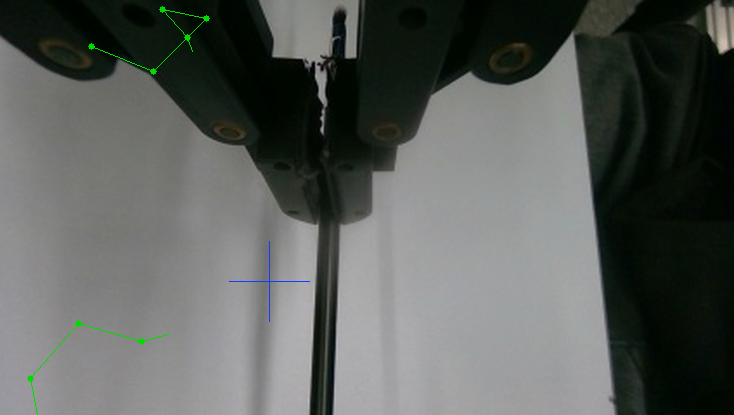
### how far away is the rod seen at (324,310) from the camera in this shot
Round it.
4in

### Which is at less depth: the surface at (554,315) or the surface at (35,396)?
the surface at (35,396)

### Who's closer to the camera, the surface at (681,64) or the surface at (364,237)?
the surface at (364,237)

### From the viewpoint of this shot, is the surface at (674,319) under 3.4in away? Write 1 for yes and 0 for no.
0

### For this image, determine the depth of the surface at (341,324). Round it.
6in

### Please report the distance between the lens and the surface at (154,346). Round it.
6in

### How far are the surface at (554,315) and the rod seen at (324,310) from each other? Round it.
5in

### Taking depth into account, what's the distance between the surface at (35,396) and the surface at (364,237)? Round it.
5in

